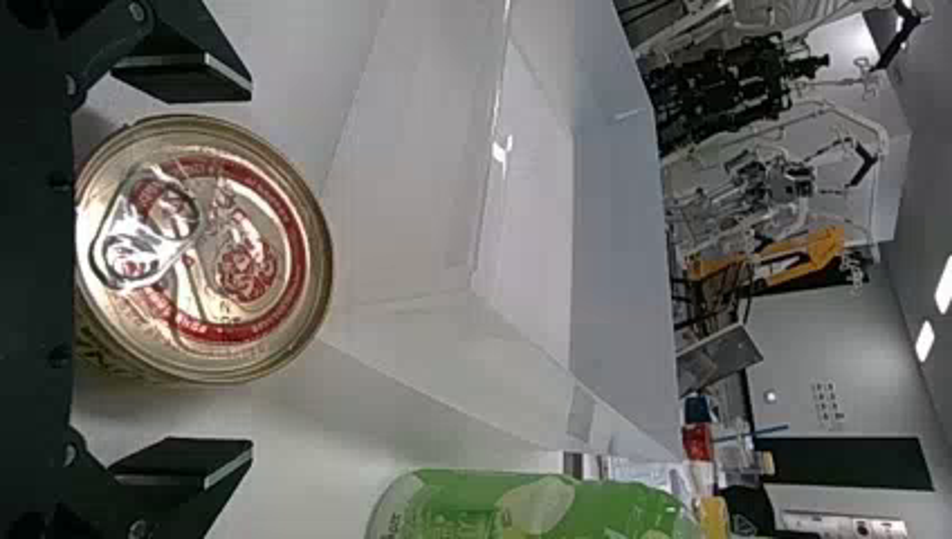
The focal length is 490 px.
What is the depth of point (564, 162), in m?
0.484
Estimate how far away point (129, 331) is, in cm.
11.6
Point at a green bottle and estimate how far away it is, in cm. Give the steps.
Position in the image: (441, 504)
Endpoints: (380, 504), (679, 504)
Size in pixels = 679 - 380 = 299 px
Actual size ~ 12.0 cm
Distance = focal length * actual size / size in pixels = 490 * 12.0 / 299 = 19.7 cm
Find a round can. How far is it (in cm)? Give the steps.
Position in the image: (207, 252)
Endpoints: (204, 117), (204, 385)
Size in pixels = 385 - 117 = 268 px
Actual size ~ 7.6 cm
Distance = focal length * actual size / size in pixels = 490 * 7.6 / 268 = 13.9 cm
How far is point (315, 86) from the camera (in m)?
0.223
